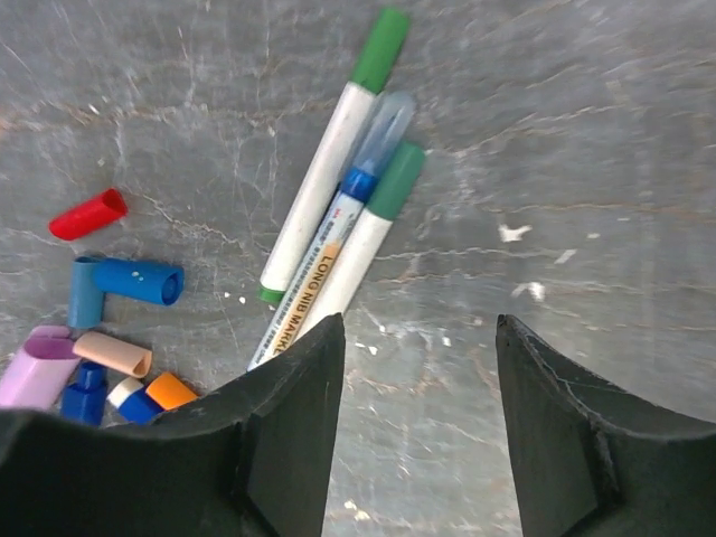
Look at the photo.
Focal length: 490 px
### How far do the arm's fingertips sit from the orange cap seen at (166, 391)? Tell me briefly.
Something like 13.3 cm.

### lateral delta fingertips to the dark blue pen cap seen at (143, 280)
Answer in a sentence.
That's 11.5 cm to the left.

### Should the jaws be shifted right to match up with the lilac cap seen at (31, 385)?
no

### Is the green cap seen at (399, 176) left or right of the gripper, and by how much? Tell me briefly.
From here, 0.8 cm to the left.

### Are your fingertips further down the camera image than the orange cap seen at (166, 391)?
No.

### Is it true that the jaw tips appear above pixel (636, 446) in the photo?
Yes.

